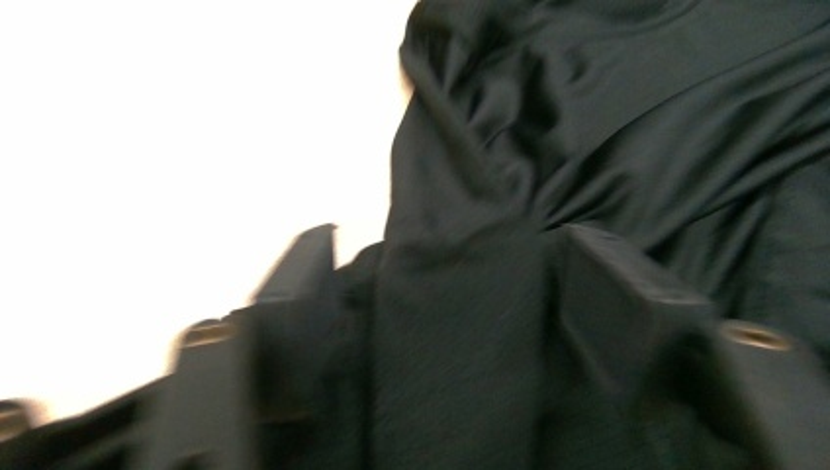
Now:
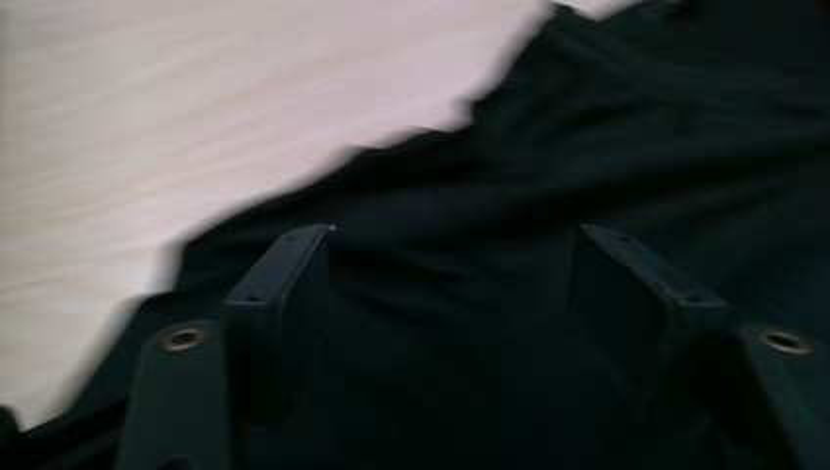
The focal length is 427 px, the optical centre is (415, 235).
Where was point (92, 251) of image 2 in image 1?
out of view
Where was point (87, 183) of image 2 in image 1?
out of view
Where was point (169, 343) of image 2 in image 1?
on the gripper
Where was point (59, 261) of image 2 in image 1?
out of view
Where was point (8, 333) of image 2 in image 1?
out of view
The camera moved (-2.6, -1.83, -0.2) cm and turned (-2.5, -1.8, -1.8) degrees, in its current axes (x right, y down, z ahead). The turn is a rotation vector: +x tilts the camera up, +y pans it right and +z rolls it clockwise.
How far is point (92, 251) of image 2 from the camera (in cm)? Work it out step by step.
Same point in image 1: out of view, so can't triangulate
Estimated depth: about 15.3 cm
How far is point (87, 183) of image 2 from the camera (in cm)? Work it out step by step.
Same point in image 1: out of view, so can't triangulate
Estimated depth: about 16.8 cm
